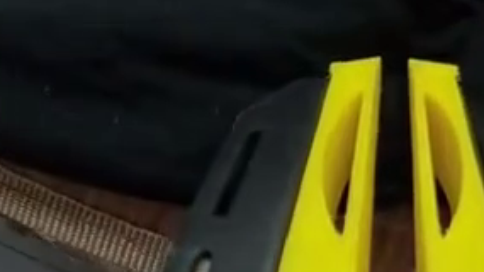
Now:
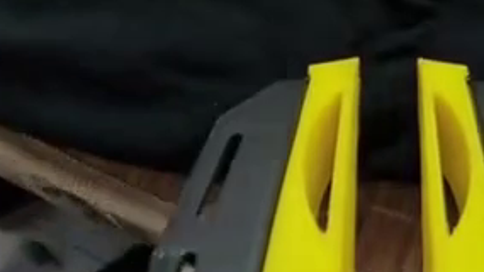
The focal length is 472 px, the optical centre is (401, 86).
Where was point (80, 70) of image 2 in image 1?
[20, 55]
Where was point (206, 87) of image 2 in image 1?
[190, 82]
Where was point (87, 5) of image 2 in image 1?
out of view
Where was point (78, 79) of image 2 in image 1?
[18, 67]
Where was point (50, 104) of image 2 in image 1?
out of view
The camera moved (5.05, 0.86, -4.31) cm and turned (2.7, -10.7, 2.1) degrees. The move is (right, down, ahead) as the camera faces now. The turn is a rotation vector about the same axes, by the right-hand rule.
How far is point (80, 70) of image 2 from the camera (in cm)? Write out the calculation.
Match in image 1: (20, 55)
Lens distortion: too large to triangulate
Depth: about 20.6 cm
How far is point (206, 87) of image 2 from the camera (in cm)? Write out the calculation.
Match in image 1: (190, 82)
Lens distortion: too large to triangulate
Depth: about 22.6 cm
